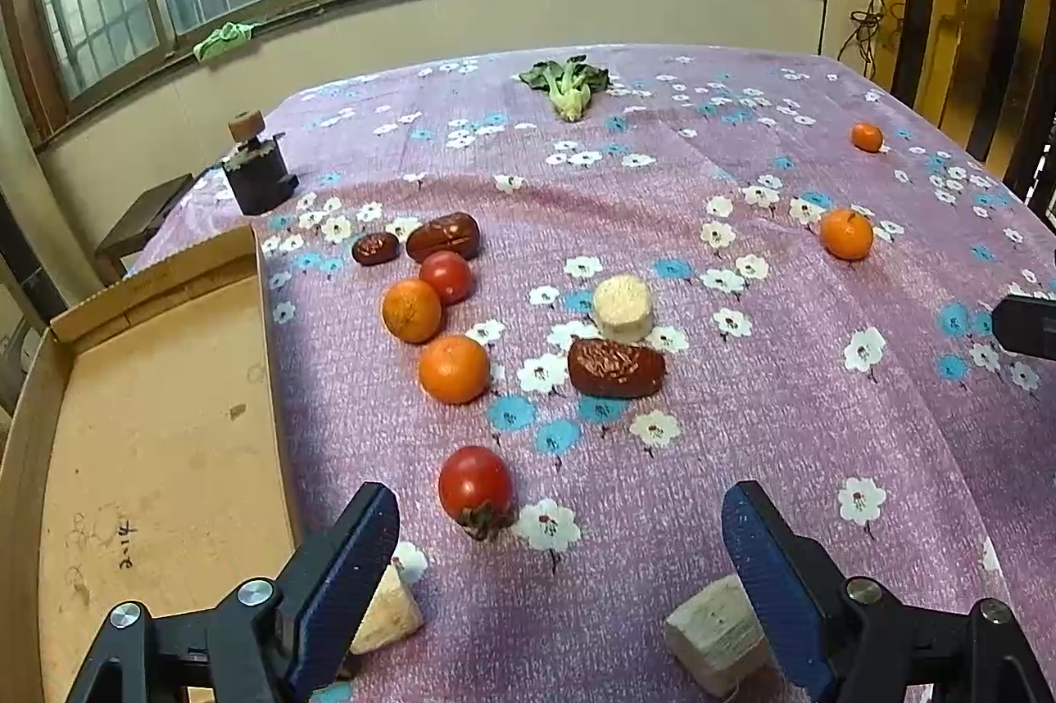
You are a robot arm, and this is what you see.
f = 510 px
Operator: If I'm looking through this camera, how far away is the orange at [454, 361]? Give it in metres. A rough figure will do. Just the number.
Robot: 0.22
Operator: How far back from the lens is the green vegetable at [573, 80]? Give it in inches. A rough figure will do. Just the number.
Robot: 19
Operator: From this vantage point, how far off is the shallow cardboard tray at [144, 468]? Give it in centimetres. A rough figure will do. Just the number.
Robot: 20
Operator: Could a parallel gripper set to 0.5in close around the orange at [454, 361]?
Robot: No.
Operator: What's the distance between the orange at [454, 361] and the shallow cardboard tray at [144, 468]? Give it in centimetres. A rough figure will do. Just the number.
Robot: 19
